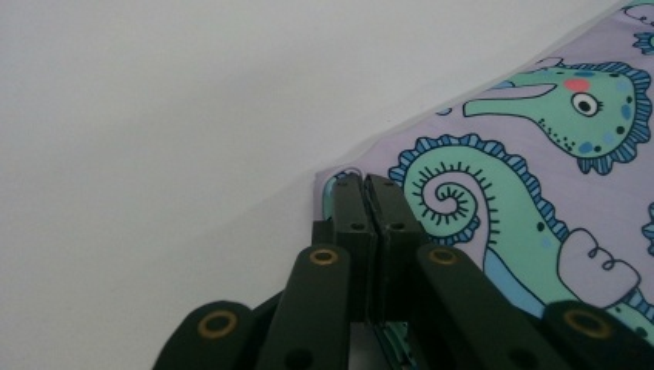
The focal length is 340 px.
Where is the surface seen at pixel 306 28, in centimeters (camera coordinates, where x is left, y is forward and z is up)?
(1.0, 15.5, 7.3)

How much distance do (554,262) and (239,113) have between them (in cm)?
11.4

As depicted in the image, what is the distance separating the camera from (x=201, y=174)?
11.7 centimetres

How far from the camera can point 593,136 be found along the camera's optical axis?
0.097 metres

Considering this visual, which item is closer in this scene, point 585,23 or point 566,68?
point 566,68

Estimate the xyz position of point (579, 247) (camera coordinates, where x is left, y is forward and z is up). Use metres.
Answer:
(-0.068, 0.089, -0.017)

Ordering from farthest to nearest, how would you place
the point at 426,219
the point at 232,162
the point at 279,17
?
the point at 279,17 > the point at 232,162 > the point at 426,219

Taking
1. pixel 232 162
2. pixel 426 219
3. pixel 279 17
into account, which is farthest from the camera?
pixel 279 17

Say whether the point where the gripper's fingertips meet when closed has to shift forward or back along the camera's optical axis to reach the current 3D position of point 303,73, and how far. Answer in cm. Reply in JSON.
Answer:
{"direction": "forward", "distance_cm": 2.8}

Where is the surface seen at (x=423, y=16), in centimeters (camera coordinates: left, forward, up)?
(-4.7, 16.5, 8.4)

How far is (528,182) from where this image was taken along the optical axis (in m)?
0.093

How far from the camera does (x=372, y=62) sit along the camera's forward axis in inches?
5.81

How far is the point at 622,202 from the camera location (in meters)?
0.094

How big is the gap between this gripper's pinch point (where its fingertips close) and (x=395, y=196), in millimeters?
29

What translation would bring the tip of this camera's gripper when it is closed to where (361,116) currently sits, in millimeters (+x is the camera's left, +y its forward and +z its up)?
(-4, 20, 35)

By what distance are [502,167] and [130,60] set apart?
0.145 m

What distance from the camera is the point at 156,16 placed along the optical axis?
0.495ft

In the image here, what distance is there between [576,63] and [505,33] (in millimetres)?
38

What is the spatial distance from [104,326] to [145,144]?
0.201ft

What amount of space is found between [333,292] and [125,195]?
0.285 ft

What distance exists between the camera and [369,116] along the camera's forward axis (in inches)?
5.28

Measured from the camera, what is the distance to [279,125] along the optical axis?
12.9 centimetres

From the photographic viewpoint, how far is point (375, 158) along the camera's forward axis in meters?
0.100

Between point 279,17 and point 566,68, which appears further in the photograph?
point 279,17

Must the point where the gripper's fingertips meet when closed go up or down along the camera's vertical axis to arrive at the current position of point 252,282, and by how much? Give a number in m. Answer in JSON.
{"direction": "down", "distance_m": 0.022}

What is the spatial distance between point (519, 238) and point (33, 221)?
14.5cm

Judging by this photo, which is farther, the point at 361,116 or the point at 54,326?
the point at 361,116
